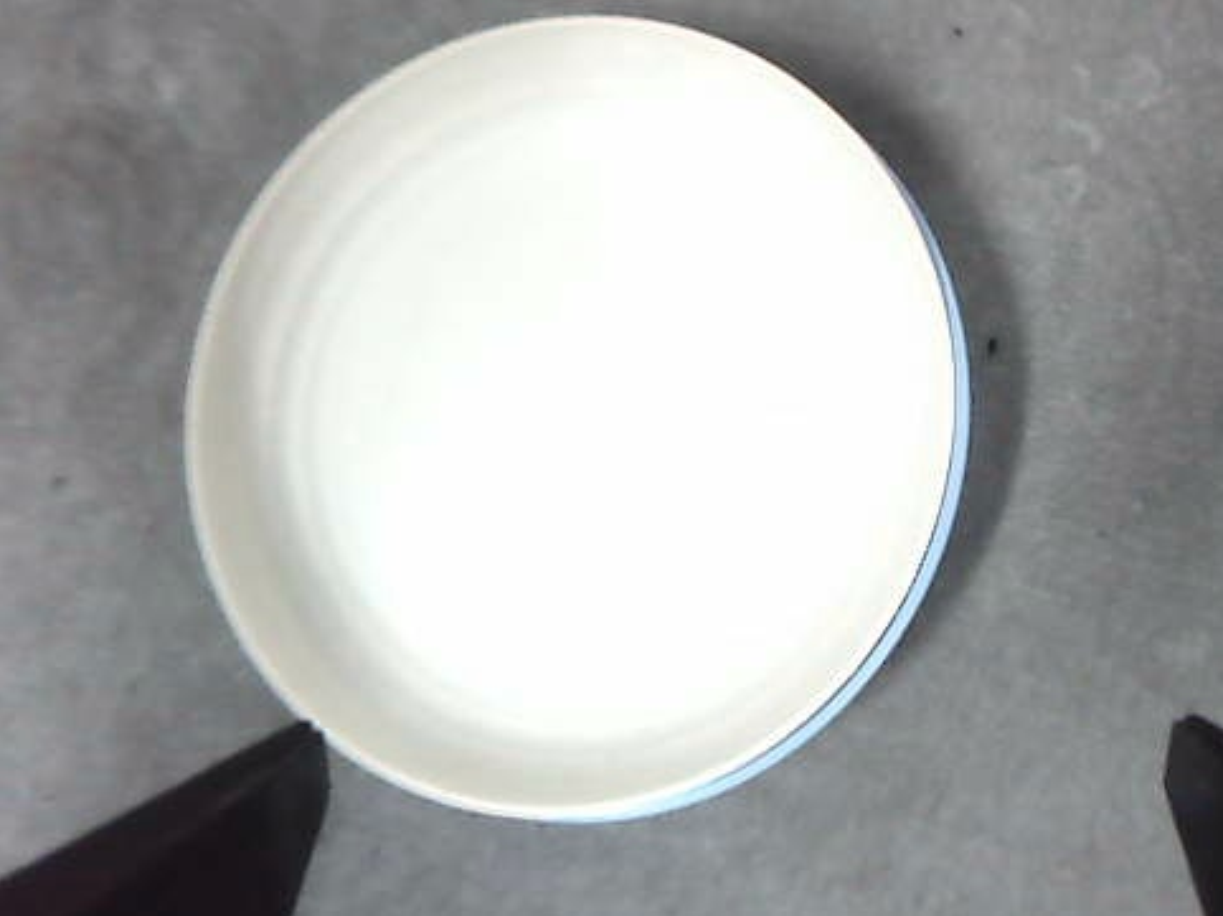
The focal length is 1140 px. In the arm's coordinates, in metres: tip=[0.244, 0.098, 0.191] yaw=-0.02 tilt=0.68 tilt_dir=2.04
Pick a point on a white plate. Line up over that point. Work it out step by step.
White plate: pixel (577, 414)
Where the gripper would land: (992, 745)
Error right in the image ≈ -0.109 m
Error up in the image ≈ 0.088 m
Image right, in the arm's axes = (cos(yaw), sin(yaw)) = (cos(-0.02), sin(-0.02)) = (1.000, -0.020)
Image up, in the arm's axes = (-sin(yaw), cos(yaw)) = (0.020, 1.000)
Move = error right × image right + error up × image up = -0.109 × (1.000, -0.020) + 0.088 × (0.020, 1.000) = (-0.107, 0.090) m
New position = tip + move = (0.244, 0.098) + (-0.107, 0.090) = (0.137, 0.188) m
Length of the move = √((-0.107)² + 0.090²) = 0.140 m
Lined up before the move (within 0.02 m)? 0.140 ≥ 0.02, so no
